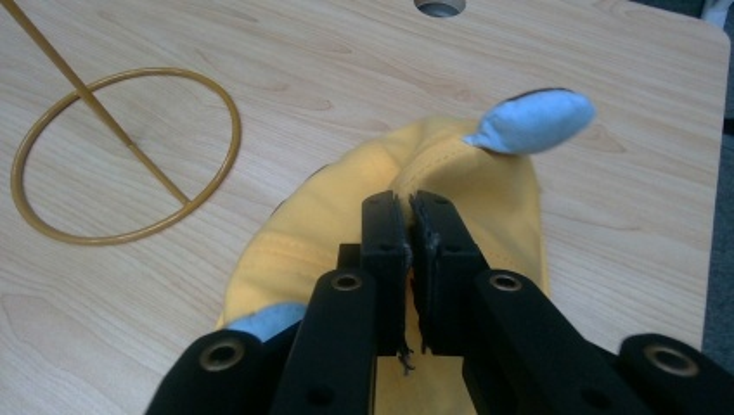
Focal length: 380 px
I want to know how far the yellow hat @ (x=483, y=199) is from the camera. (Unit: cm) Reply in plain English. The depth is 14.9 cm.
